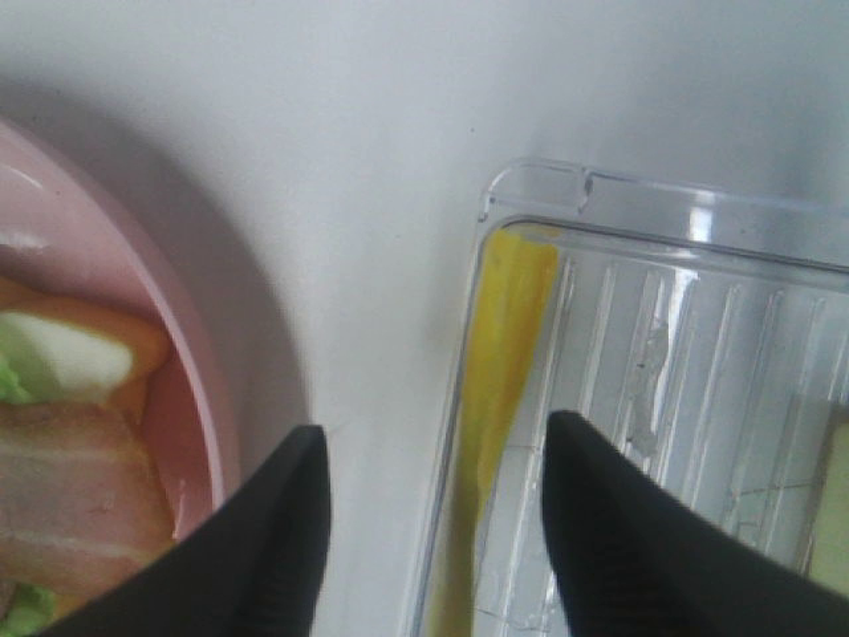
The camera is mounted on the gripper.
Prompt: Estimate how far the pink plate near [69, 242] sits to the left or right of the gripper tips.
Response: 93 millimeters left or so.

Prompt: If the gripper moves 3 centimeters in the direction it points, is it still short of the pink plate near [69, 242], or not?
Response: yes

